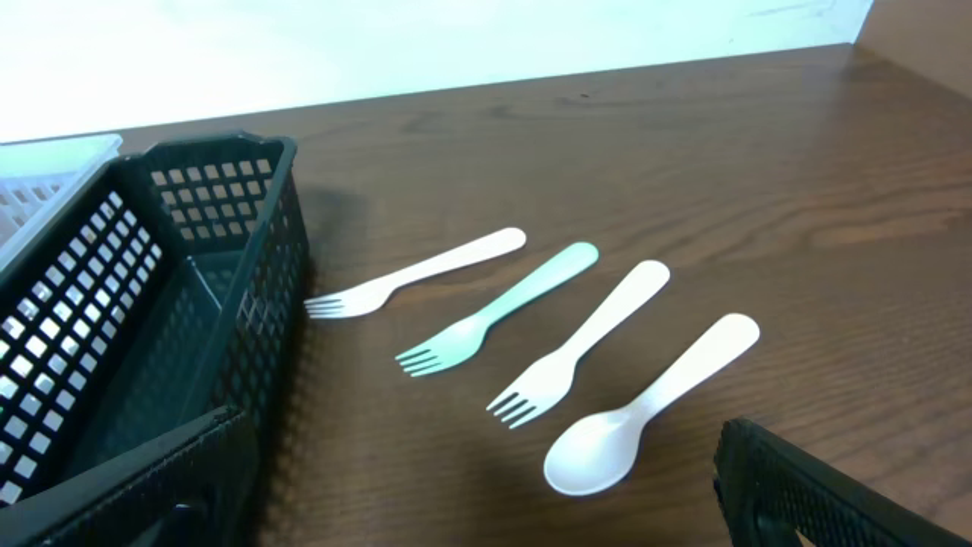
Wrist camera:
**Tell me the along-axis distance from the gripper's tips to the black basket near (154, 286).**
The black basket near (154, 286): 230 mm.

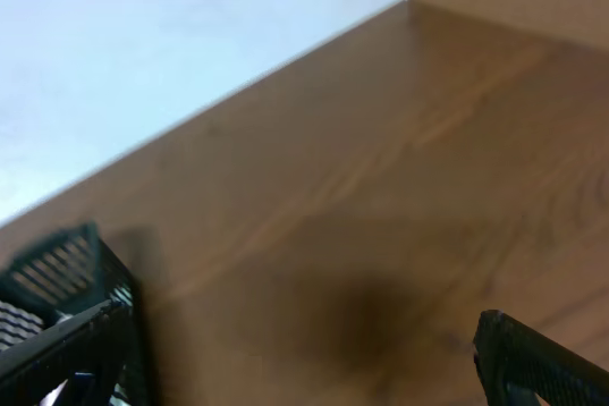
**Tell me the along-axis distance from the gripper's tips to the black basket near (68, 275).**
The black basket near (68, 275): 259 mm.

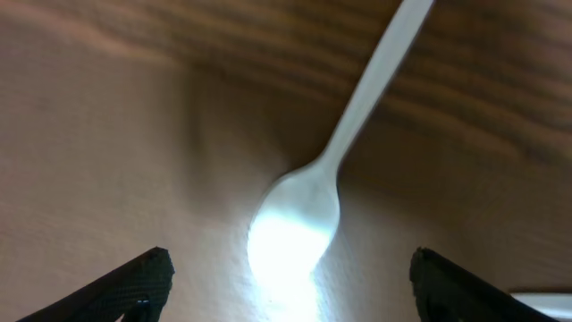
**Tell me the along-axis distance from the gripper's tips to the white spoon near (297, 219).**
The white spoon near (297, 219): 44 mm.

